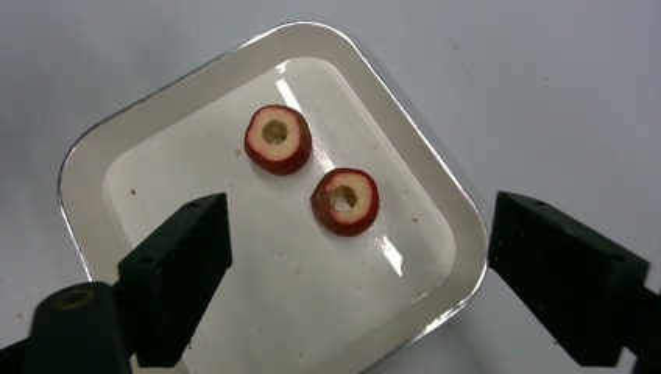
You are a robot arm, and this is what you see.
the red cored fruit at pixel (278,137) measured width: 2.8 cm.
viewer distance to the red cored fruit at pixel (278,137): 15.3 cm.
spatial distance the tray at pixel (326,299) to the red cored fruit at pixel (278,137): 7.5 cm.
